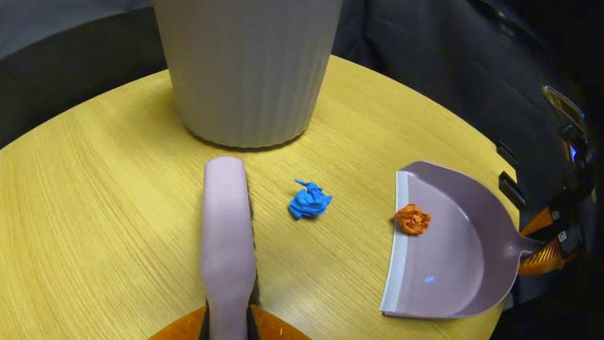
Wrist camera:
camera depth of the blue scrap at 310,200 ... 21cm
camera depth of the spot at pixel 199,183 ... 21cm
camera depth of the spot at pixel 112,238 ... 15cm
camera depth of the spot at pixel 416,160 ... 33cm
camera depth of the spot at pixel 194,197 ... 20cm
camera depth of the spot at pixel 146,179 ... 20cm
